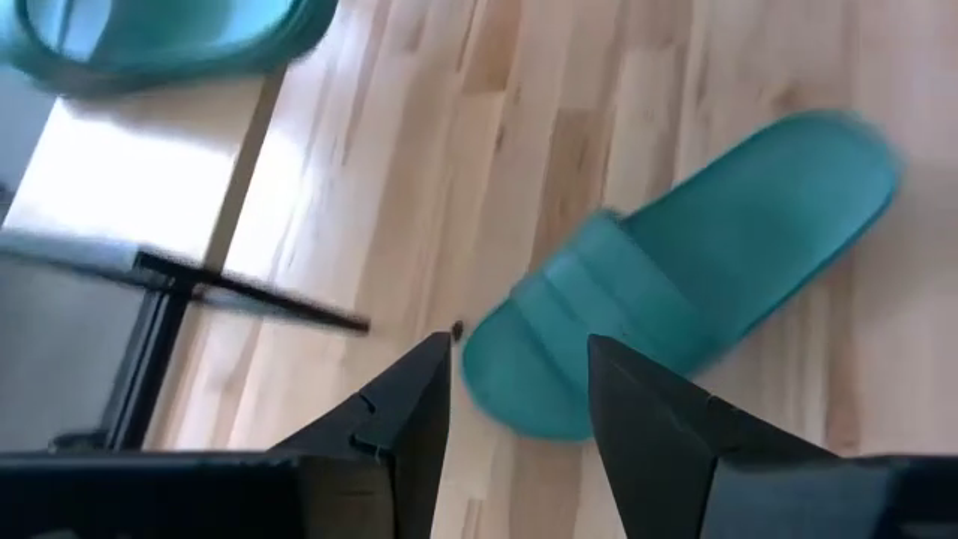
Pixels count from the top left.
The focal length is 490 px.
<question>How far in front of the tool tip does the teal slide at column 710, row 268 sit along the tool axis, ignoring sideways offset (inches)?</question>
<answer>Around 6.7 inches</answer>
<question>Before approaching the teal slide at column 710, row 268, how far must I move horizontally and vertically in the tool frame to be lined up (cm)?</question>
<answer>12.3 centimetres to the right / 3.9 centimetres down</answer>
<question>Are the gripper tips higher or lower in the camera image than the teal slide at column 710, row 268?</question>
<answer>Lower</answer>
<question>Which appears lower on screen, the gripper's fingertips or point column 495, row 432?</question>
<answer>Point column 495, row 432</answer>
